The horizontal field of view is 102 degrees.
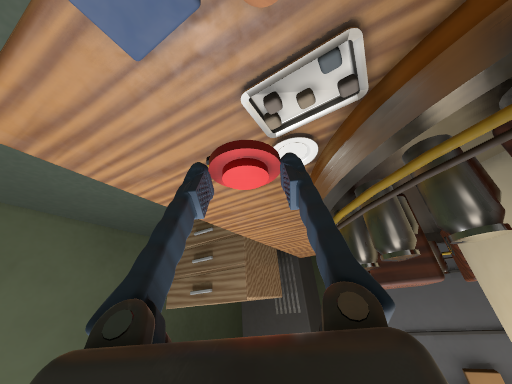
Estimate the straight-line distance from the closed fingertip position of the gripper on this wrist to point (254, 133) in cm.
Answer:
36.4

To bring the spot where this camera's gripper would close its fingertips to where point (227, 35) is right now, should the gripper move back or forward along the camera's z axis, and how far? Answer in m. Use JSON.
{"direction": "forward", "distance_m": 0.149}

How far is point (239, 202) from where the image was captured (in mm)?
849

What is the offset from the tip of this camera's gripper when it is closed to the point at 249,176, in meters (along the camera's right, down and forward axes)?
(0.003, 0.001, -0.010)

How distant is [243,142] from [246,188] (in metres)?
0.048

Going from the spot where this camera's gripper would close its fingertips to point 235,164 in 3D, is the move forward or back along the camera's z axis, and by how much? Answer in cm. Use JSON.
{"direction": "back", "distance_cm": 2.2}

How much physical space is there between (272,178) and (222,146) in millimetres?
56

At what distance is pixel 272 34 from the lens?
0.329 meters

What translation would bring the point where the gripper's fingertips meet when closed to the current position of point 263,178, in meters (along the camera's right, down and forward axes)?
(0.015, 0.002, -0.006)

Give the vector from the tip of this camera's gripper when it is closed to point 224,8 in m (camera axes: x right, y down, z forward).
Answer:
(-0.036, -0.249, 0.119)

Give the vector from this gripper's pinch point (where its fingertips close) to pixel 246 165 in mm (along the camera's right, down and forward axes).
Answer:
(2, -6, -24)

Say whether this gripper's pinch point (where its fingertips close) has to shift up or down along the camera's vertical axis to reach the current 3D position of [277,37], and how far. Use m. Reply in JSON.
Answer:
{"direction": "up", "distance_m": 0.235}

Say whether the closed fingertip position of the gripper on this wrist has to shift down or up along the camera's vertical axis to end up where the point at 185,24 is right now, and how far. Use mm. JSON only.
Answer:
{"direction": "up", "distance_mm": 236}

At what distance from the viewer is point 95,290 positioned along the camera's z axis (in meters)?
2.474

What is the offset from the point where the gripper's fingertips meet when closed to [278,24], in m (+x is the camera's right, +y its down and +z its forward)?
(0.043, -0.244, 0.142)

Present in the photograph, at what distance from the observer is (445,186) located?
0.344m

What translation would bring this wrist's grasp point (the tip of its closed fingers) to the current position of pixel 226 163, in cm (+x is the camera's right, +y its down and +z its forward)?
(-1.4, -0.8, -1.6)

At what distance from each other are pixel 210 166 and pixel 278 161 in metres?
0.054

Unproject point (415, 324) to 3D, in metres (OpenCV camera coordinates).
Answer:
(1.572, 1.306, 2.039)

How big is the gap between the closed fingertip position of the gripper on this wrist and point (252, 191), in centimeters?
60.0
